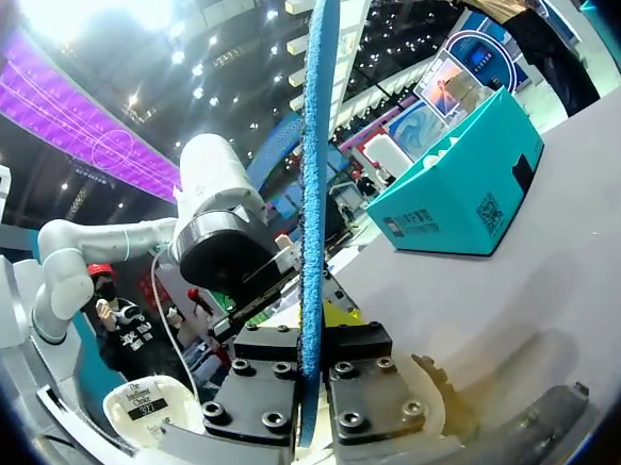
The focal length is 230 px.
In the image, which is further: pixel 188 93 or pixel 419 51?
pixel 419 51

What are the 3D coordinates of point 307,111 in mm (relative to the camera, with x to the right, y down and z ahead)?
(-1, -40, 67)

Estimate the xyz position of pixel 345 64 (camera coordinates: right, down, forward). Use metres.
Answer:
(1.247, -5.973, 6.345)

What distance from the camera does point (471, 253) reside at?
0.863ft

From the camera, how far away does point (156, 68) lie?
3371 millimetres

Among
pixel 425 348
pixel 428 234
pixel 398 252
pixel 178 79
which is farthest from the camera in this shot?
pixel 178 79

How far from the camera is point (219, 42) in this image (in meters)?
3.811

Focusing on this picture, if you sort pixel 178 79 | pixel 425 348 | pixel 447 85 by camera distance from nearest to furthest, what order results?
1. pixel 425 348
2. pixel 447 85
3. pixel 178 79

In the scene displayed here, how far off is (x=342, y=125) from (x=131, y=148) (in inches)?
282.13

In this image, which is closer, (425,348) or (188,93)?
(425,348)

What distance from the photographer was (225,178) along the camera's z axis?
24.6cm

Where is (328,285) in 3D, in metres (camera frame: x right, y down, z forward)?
(0.015, 0.043, 0.179)

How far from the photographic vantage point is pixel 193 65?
3982 millimetres

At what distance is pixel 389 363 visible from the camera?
0.067m

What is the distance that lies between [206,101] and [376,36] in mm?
6346

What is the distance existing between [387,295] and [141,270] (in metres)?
7.141

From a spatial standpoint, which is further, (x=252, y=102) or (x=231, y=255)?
(x=252, y=102)

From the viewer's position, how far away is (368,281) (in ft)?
1.807

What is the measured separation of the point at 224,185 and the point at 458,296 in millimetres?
306

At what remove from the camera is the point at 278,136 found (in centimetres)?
730.5

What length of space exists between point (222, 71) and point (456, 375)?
689.4cm

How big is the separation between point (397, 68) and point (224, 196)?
9389 millimetres

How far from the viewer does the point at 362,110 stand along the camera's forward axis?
738.2 cm
